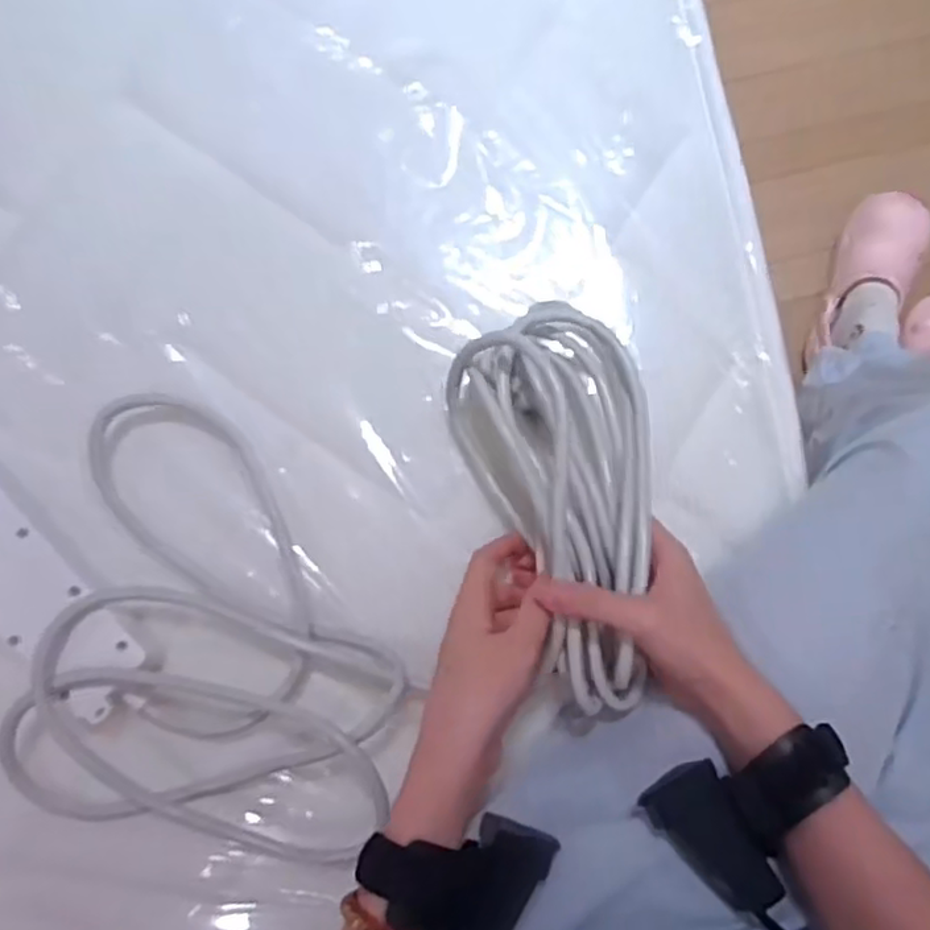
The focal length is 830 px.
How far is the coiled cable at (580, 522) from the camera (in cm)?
46.5
